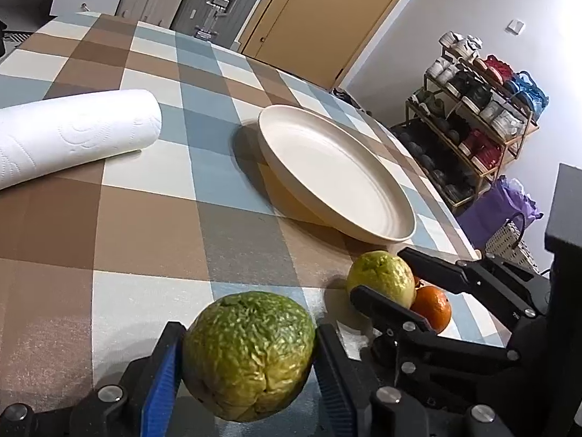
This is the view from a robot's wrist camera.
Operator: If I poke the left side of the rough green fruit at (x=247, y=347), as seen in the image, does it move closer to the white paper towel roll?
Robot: no
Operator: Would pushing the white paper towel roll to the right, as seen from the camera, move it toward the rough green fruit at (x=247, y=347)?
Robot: yes
